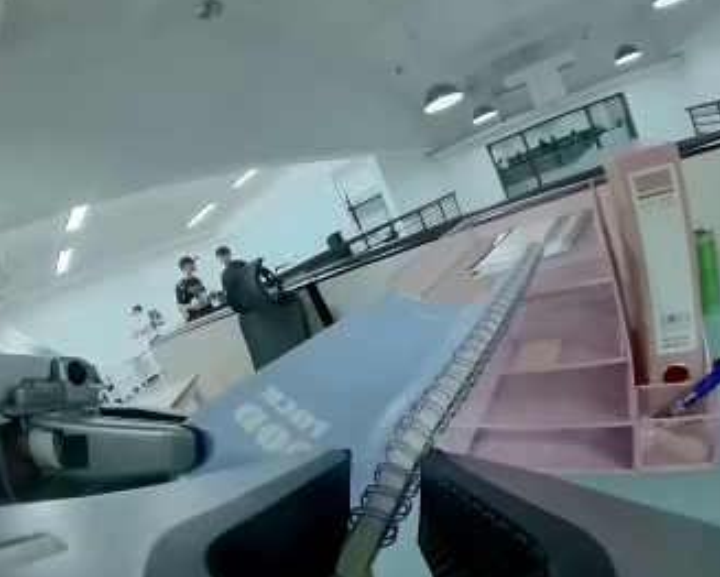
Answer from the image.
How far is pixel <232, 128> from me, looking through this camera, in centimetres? 289.7 cm
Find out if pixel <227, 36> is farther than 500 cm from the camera no
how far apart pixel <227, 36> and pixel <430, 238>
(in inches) 119.7 in
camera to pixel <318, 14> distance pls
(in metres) 2.784 m
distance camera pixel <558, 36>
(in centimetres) 435.5 cm
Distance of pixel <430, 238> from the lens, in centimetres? 91.7 cm
